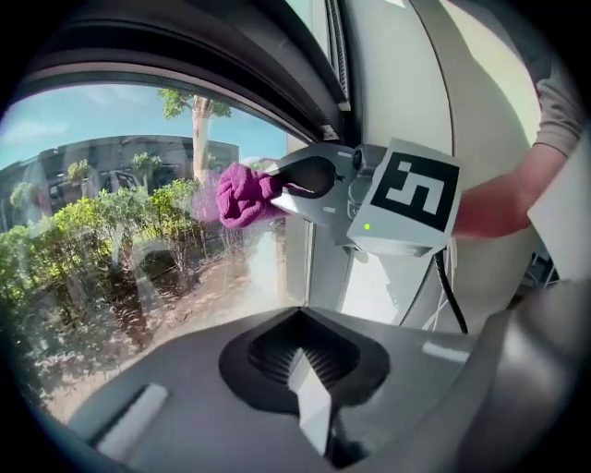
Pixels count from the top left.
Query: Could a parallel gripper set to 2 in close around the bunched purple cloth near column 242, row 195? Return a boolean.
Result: false
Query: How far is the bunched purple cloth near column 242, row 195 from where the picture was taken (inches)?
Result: 5.4 in
